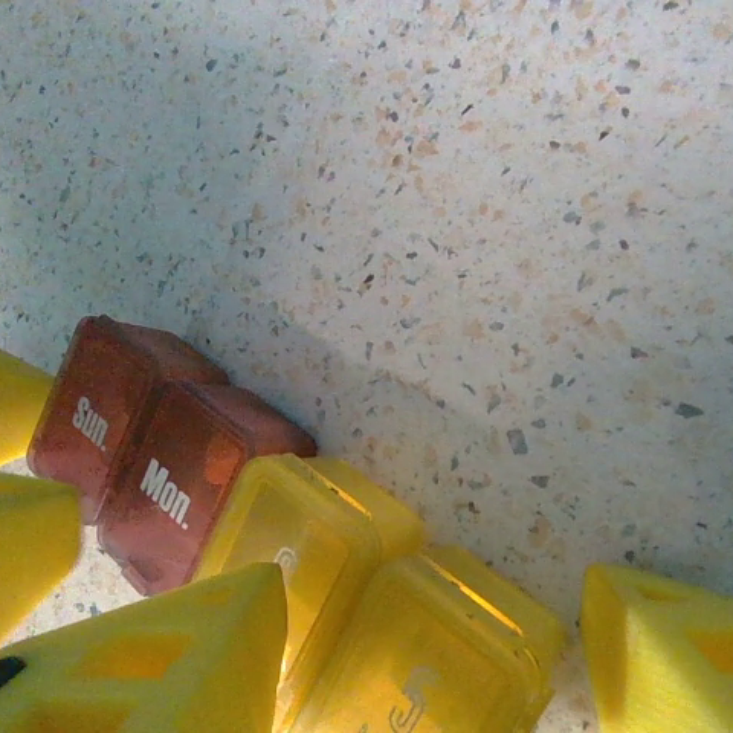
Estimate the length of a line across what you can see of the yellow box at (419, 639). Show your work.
Actual size ≈ 3.4 cm
Endpoints: (342, 639), (562, 639)
Apparent size = 562 − 342 = 220 px
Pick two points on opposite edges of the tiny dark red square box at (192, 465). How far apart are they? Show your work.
Actual size ≈ 4.2 cm
Endpoints: (108, 552), (259, 398)
Apparent size = √((259 − 108)² + (552 − 398)²) = 216 px
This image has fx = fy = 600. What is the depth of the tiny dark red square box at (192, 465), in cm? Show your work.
Distance from the camera = focal length × actual size ÷ apparent size = 600 × 4.2 ÷ 216 = 11.7 cm
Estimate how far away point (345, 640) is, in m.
0.09
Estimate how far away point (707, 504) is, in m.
0.09
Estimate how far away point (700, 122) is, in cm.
9.5
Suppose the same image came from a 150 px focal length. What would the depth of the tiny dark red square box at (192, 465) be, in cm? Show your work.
Distance from the camera = focal length × actual size ÷ apparent size = 150 × 4.2 ÷ 216 = 2.9 cm
